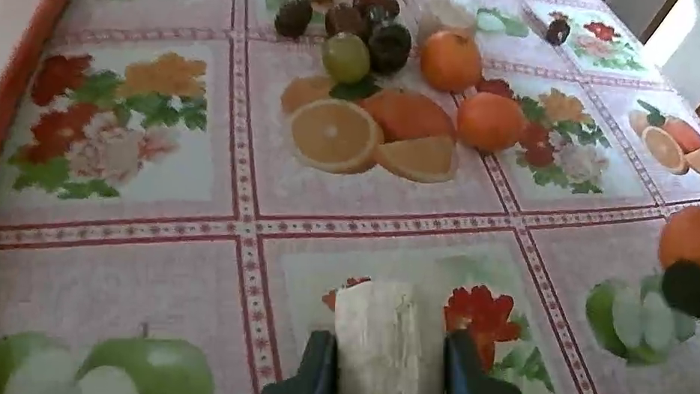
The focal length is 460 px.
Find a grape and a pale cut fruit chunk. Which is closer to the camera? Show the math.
Grape: pixel (347, 58), depth ≈ 21.4 cm
Pale cut fruit chunk: pixel (388, 338), depth ≈ 10.8 cm
Comparison: 10.8 < 21.4
Closer to the camera: pale cut fruit chunk
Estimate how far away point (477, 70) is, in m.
0.241
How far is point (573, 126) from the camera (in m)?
0.274
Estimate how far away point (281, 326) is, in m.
0.146
